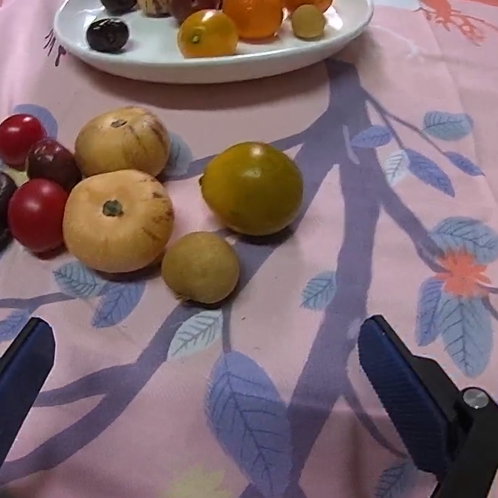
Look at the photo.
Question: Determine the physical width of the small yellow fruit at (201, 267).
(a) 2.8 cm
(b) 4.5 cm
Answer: a

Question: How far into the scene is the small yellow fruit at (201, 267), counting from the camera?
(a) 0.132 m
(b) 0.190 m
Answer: a

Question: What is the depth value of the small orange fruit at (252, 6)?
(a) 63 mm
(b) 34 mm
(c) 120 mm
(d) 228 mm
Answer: d

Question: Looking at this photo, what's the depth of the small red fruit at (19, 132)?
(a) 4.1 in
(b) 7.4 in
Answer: b

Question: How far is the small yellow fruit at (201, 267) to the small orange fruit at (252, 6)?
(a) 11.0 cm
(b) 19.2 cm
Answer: b

